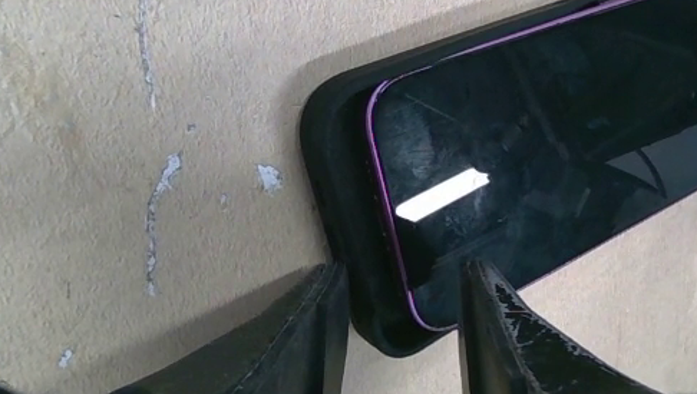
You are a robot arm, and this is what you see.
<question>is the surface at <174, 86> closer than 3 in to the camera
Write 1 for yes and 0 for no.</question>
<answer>0</answer>
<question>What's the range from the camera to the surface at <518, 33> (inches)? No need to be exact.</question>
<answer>Approximately 6 in</answer>
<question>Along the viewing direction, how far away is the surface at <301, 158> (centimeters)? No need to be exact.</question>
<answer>Approximately 14 cm</answer>
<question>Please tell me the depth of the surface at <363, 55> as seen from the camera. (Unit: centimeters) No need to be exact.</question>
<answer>Approximately 15 cm</answer>
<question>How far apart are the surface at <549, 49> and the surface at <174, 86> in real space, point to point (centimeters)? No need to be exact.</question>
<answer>Approximately 9 cm</answer>
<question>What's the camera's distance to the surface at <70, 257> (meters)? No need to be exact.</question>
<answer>Approximately 0.13 m</answer>
